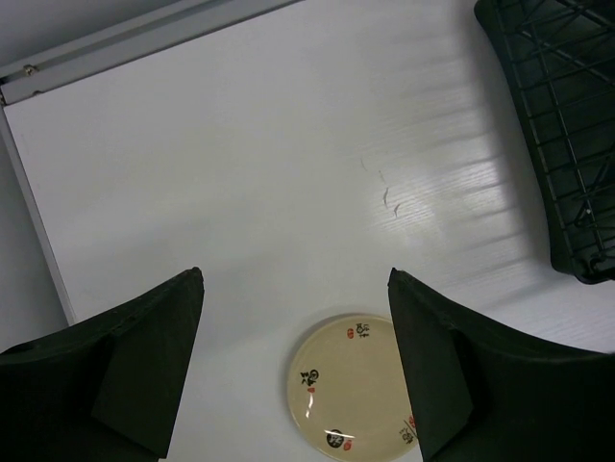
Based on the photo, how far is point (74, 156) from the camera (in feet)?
1.277

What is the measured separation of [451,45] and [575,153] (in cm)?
15.8

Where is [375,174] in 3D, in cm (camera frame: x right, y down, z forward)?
(6.5, -5.7, 38.1)

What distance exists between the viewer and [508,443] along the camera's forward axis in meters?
0.064

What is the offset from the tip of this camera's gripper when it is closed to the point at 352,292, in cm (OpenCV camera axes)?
(4.9, 4.3, 23.6)

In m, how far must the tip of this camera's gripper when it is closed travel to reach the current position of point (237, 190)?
0.253

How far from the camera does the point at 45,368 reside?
0.062 meters

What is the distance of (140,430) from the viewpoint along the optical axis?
9.6cm

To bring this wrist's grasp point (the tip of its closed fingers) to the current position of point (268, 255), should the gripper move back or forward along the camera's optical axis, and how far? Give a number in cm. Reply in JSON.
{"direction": "forward", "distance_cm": 23.7}

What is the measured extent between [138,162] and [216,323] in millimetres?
185

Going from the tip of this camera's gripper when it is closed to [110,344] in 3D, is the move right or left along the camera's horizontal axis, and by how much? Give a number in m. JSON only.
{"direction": "left", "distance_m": 0.037}

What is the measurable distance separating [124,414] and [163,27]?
411 mm

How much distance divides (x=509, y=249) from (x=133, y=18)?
1.509ft

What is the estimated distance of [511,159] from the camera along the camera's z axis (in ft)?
1.239

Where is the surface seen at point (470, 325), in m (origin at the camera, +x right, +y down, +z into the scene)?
(0.037, 0.022, 0.087)

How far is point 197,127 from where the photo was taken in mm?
385

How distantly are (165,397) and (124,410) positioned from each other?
2.5 cm

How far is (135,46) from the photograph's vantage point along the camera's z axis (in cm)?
39.0

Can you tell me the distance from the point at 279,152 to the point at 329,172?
0.180 ft

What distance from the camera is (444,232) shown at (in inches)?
15.00

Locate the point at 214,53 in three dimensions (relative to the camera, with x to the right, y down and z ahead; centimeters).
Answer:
(-9.8, -18.1, 38.2)

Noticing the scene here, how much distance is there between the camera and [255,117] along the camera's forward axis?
0.383 meters
